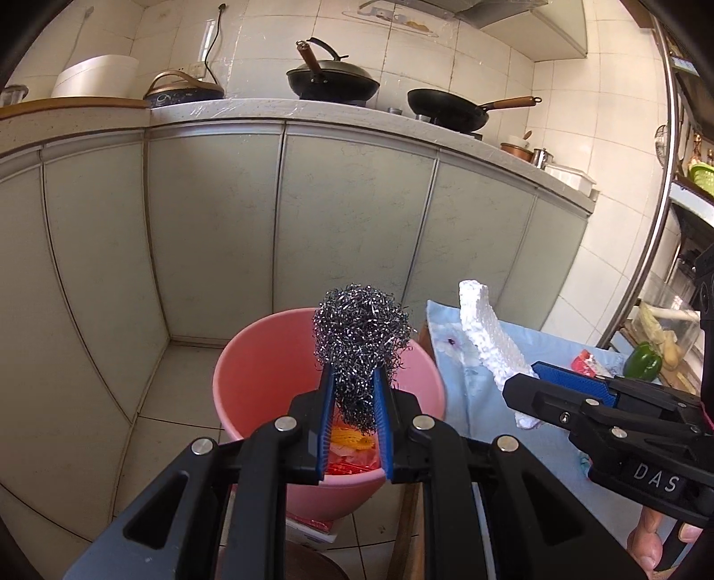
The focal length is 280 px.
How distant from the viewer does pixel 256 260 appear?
2.352 feet

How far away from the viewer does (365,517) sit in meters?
0.504

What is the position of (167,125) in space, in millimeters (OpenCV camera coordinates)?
(-470, -446, 460)

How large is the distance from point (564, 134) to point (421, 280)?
3.571ft

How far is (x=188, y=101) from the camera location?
1.699ft

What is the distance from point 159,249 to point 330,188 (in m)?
0.517

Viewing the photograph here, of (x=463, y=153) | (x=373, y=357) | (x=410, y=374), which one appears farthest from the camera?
(x=463, y=153)

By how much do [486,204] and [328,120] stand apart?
51.1cm

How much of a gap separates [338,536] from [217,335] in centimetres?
70.1

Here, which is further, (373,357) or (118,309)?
(118,309)

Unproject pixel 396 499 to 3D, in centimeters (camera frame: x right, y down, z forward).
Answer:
(10.1, 48.8, 55.2)

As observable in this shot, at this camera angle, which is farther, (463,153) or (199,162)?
(463,153)

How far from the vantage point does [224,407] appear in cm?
20.2

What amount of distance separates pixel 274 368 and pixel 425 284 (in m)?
0.627

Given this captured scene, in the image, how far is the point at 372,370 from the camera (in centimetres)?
11.9

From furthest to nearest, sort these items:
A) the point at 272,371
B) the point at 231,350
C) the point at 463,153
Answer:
the point at 463,153 → the point at 272,371 → the point at 231,350

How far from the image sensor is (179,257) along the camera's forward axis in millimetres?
662

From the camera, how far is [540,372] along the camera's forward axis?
13.4 cm

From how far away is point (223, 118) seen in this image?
491mm

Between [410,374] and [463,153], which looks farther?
[463,153]

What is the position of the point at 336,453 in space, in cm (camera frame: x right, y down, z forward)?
(-2.7, 22.1, 36.3)

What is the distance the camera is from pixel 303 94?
0.698m

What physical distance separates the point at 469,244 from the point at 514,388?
77.1cm
